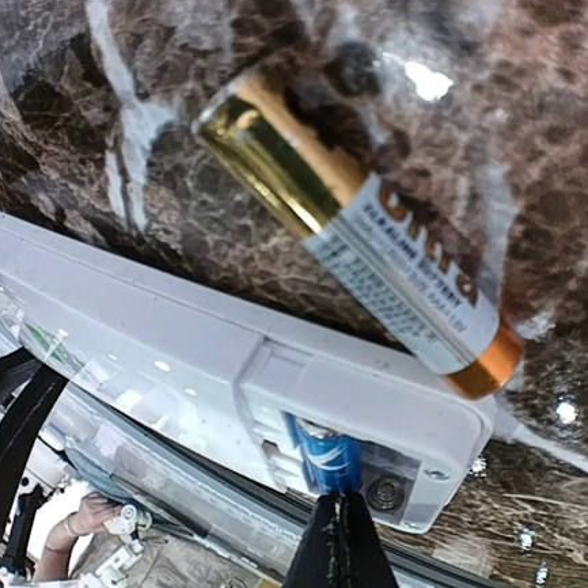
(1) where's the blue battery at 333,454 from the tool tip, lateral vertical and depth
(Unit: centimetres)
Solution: Approximately 0.1 cm to the left, 3.0 cm up and 1.0 cm back.
